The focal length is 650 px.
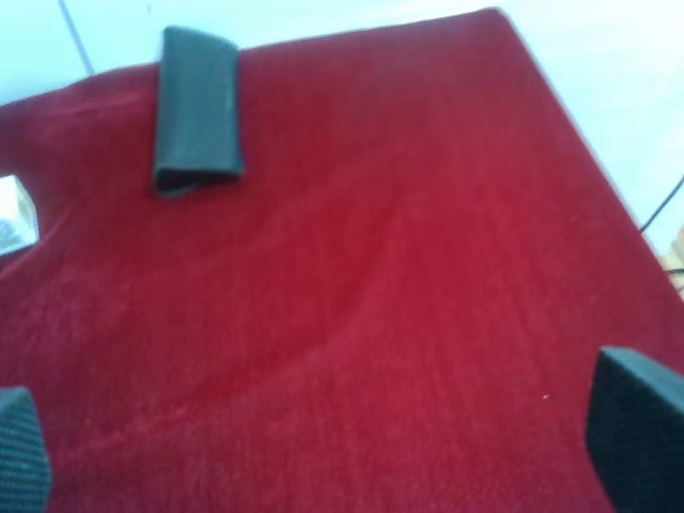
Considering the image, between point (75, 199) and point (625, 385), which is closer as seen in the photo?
point (625, 385)

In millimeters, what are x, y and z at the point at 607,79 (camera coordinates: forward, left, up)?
(712, -279, 205)

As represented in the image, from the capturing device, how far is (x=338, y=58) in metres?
0.62

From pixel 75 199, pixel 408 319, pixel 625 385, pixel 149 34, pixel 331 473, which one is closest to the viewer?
pixel 625 385

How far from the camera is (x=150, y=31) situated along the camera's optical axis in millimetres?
615

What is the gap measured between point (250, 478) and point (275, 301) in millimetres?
124

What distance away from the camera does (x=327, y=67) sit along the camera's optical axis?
0.61 m

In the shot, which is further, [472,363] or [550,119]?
[550,119]

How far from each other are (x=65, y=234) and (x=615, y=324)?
0.41 metres

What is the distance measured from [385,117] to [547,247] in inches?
7.34

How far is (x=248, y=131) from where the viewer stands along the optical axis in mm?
569

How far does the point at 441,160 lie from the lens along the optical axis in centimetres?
53.5

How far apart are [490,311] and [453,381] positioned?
2.35 inches

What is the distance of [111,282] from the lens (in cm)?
47.9

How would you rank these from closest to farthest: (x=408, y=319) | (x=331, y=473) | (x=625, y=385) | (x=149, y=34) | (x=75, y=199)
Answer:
1. (x=625, y=385)
2. (x=331, y=473)
3. (x=408, y=319)
4. (x=75, y=199)
5. (x=149, y=34)

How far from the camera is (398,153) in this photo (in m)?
0.54

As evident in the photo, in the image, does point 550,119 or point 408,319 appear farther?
point 550,119

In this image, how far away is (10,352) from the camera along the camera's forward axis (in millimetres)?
449

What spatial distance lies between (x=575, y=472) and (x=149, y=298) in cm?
30.3

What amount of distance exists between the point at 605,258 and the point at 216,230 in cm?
28.7

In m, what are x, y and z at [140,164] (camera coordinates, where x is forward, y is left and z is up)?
(0.551, 0.174, 0.089)

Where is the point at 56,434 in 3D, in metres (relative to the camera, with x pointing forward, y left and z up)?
(0.412, 0.182, -0.102)

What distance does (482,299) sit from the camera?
0.45 m
